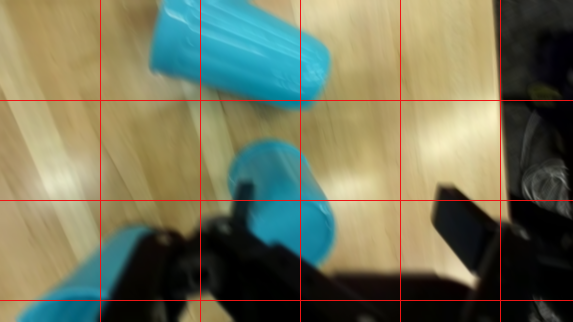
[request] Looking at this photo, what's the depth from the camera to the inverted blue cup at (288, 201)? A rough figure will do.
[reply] 186 millimeters.
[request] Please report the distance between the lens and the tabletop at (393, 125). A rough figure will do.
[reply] I'd estimate 319 millimeters.
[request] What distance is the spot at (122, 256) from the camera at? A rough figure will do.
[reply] 219 millimeters from the camera.
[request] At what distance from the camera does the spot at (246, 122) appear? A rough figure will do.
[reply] That's 293 millimeters.
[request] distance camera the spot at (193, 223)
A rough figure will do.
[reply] That's 301 millimeters.
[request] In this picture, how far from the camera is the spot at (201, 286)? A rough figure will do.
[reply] I'd estimate 113 millimeters.
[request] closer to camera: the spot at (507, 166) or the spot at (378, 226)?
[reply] That's the spot at (378, 226).
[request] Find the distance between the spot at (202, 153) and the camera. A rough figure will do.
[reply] It's about 292 millimeters away.
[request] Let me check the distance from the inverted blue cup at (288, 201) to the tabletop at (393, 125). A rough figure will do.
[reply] About 177 millimeters.
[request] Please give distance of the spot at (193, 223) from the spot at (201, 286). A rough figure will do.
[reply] Estimated: 196 millimeters.
